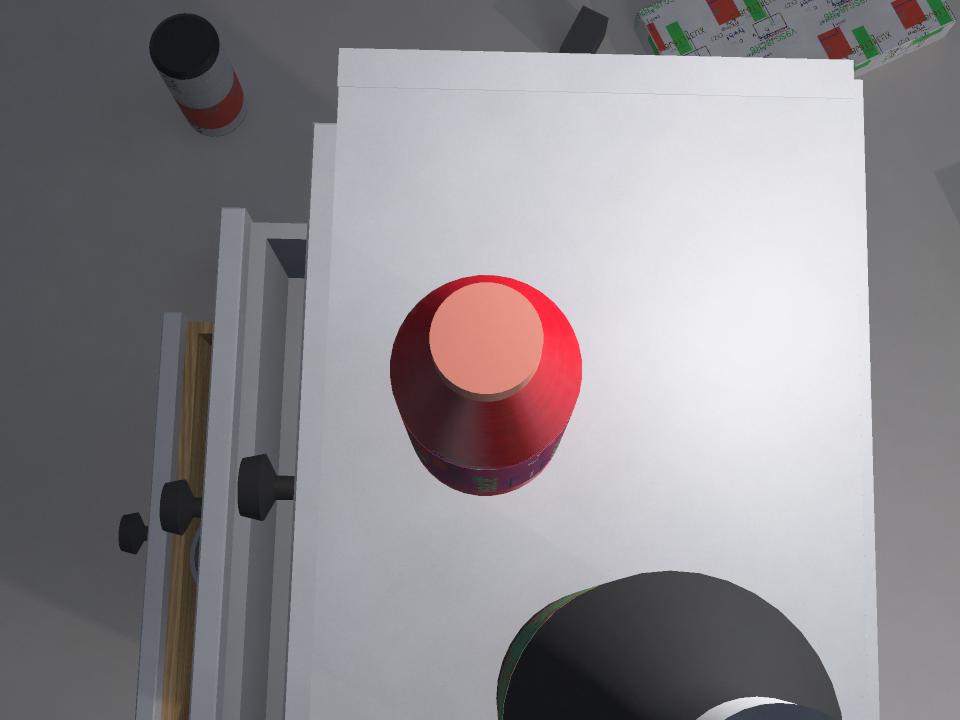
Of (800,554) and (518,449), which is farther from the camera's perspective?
(800,554)

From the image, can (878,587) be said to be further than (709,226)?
Yes

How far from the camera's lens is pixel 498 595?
501 mm

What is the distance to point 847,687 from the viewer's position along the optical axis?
1.624 feet

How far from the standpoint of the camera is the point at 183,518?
685 millimetres

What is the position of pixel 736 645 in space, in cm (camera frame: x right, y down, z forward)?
(5.2, 5.8, 28.3)

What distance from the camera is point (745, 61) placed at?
0.538 metres

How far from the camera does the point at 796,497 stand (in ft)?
1.665

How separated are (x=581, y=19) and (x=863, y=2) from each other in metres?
0.235

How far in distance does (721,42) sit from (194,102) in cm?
43.1

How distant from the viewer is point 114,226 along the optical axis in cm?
116.3

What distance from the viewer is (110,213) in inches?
45.89

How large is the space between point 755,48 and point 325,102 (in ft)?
1.185

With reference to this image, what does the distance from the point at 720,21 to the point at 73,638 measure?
0.722m

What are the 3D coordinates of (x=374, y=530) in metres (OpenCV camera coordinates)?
(-0.038, 0.062, 0.506)

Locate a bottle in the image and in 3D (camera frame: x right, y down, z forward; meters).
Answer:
[485,382], at (0.001, 0.006, 0.365)

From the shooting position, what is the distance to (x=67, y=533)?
3.664 feet

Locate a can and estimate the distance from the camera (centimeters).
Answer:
[198,74], 105.0 centimeters

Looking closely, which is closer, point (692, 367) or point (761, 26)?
point (692, 367)
